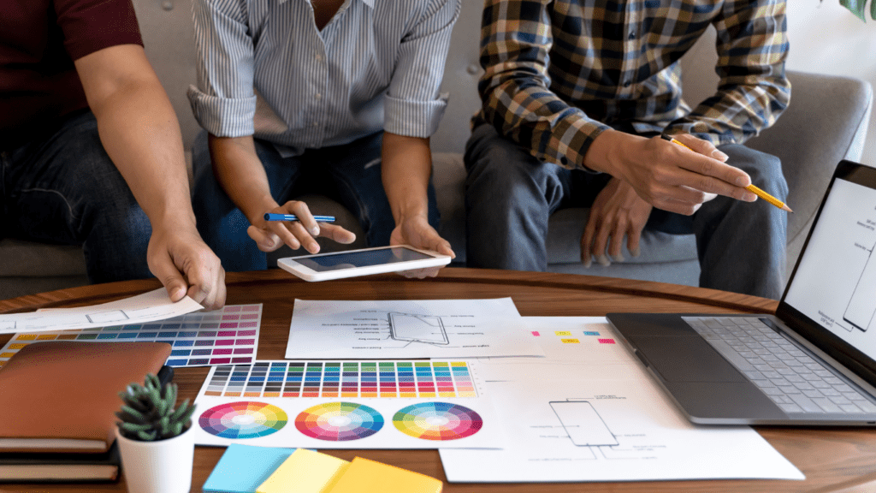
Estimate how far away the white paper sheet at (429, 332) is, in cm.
68.6
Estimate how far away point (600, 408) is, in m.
0.491
